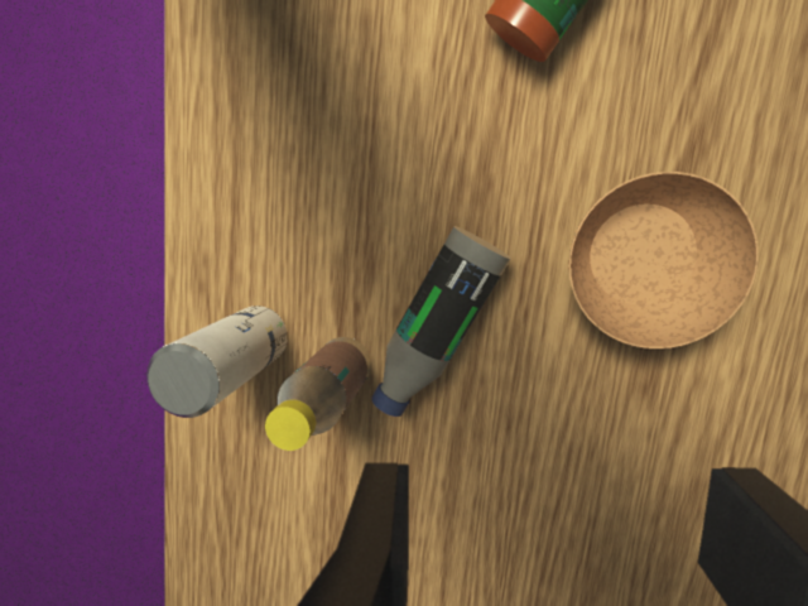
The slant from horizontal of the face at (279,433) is 0°.
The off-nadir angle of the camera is 15°.
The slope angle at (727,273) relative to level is 66°.
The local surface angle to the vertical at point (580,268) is 29°.
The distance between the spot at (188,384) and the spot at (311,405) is 0.083 m.
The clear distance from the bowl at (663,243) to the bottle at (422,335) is 0.043 m.
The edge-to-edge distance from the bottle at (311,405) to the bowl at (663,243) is 0.177 m.
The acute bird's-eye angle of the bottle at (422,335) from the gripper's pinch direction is 61°.
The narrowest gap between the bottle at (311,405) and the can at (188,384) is 0.031 m.
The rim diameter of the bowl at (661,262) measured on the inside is 0.121 m.
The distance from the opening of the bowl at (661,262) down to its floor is 0.048 m.
